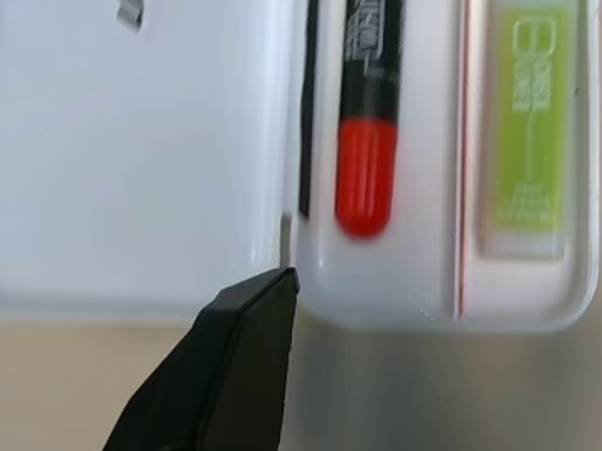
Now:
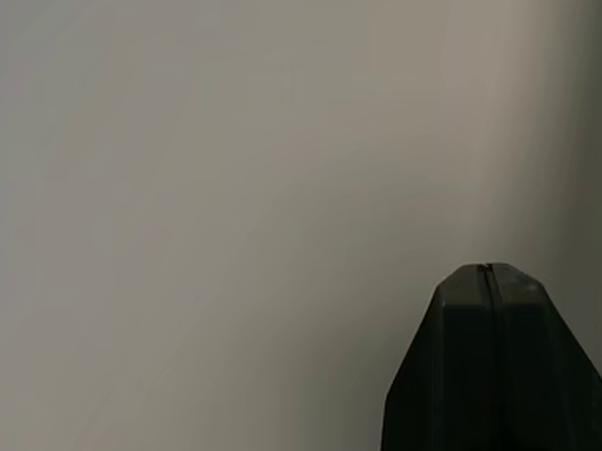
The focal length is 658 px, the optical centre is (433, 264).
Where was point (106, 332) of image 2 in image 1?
out of view
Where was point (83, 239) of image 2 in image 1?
out of view
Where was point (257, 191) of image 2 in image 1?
out of view
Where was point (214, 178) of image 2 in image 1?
out of view
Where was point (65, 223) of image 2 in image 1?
out of view
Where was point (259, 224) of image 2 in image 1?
out of view
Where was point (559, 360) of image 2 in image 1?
on the gripper
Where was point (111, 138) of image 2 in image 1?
out of view
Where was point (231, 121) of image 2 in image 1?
out of view
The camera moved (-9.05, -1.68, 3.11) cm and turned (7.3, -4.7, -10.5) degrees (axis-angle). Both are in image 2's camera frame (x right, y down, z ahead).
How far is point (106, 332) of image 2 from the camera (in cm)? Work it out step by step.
In image 1: out of view, so can't triangulate
Depth ≈ 19.8 cm
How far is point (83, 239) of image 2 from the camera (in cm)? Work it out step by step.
In image 1: out of view, so can't triangulate
Depth ≈ 20.8 cm
